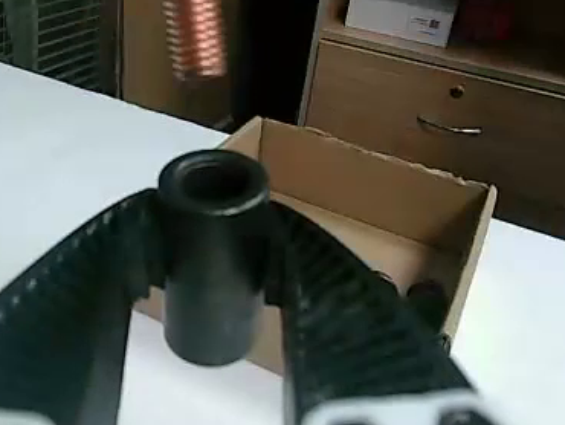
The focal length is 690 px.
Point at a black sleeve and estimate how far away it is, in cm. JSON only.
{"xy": [213, 274], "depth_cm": 12.6}
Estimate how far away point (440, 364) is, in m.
0.089
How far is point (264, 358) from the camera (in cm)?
31.5
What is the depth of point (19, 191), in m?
0.432
